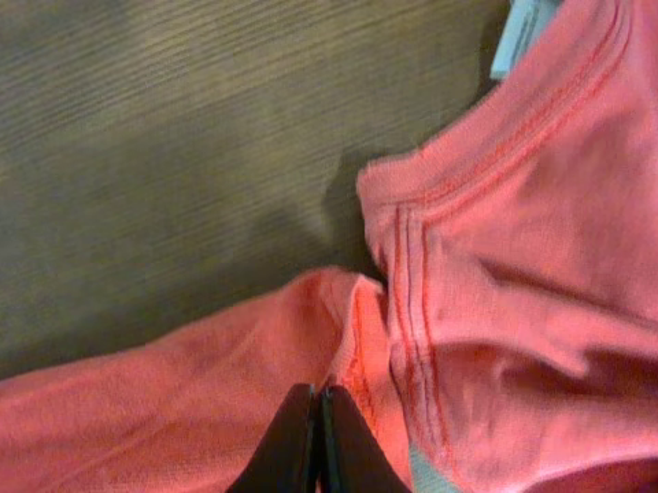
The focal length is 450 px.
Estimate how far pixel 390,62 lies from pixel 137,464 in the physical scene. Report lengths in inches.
5.7
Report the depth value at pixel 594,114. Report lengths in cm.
13.1
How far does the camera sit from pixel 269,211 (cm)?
13.7
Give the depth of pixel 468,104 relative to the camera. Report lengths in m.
0.142
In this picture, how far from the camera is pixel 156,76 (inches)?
5.5
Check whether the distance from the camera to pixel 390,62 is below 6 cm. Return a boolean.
false
